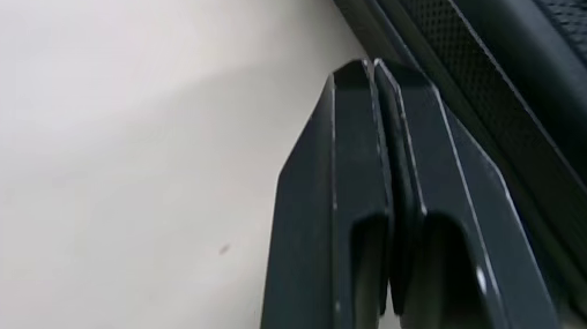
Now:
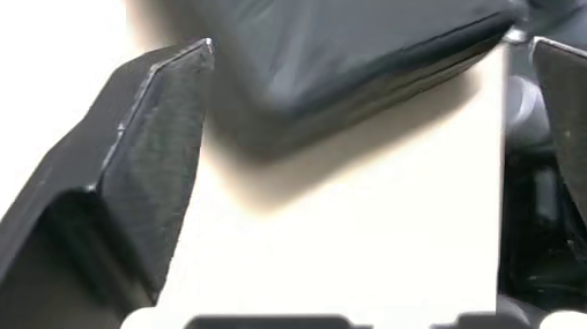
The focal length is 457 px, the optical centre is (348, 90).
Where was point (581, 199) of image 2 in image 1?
on the gripper
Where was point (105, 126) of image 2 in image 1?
on the gripper
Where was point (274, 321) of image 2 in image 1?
on the gripper
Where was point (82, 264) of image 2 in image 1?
on the gripper
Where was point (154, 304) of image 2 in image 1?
on the gripper
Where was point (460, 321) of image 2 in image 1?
on the gripper
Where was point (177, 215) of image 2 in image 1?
on the gripper
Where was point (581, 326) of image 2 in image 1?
out of view
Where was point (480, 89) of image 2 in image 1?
out of view
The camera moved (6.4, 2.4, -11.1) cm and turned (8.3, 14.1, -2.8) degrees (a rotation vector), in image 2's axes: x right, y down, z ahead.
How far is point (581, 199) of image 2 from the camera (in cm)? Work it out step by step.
In image 1: it moves with the camera, so can't triangulate
Estimated depth: about 8.2 cm
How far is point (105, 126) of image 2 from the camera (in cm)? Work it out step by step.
In image 1: it moves with the camera, so can't triangulate
Estimated depth: about 6.2 cm
